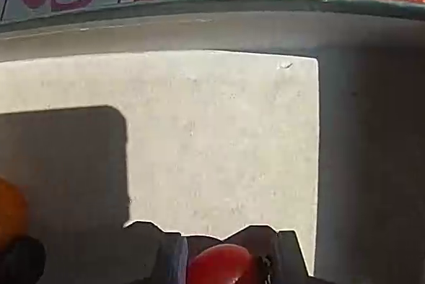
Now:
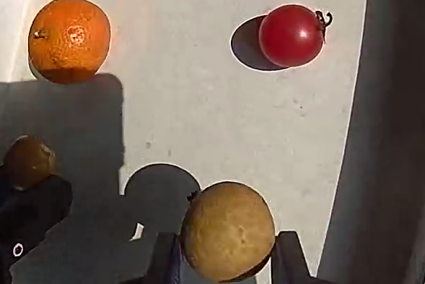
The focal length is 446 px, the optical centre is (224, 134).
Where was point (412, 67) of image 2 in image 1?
[379, 271]
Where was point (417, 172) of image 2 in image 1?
out of view
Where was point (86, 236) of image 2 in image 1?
out of view
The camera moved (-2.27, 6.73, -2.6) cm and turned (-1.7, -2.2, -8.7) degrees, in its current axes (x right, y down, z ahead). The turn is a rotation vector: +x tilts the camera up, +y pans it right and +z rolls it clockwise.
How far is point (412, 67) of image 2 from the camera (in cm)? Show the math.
Match in image 1: (379, 271)
Lens distortion: too large to triangulate
Estimated depth ≈ 14.7 cm
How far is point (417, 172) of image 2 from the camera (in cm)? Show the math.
Match in image 1: out of view, so can't triangulate
Estimated depth ≈ 14.5 cm
